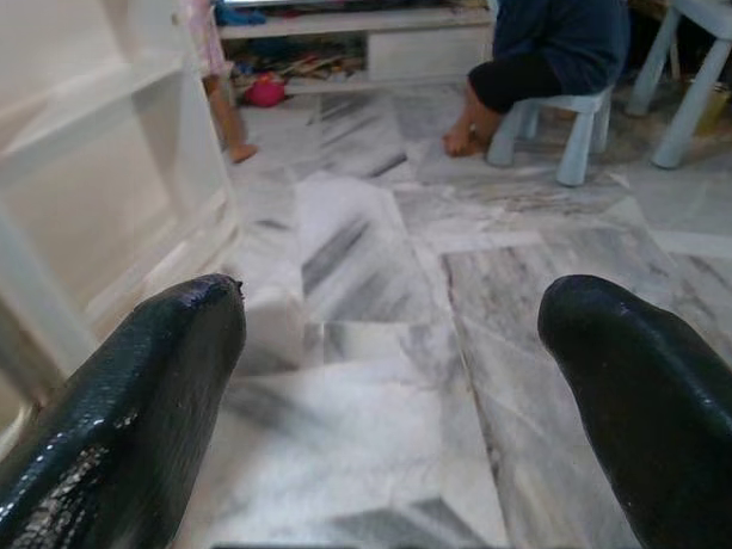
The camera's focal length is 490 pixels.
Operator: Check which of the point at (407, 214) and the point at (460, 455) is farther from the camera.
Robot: point at (407, 214)
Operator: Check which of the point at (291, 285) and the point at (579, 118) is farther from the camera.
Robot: point at (579, 118)
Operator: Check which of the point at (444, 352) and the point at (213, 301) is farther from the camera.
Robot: point at (444, 352)
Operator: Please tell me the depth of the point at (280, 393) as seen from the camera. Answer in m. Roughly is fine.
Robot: 1.01
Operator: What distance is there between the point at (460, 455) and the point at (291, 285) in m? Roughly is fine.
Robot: 0.59
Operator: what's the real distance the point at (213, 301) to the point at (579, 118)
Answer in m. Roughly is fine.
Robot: 1.59
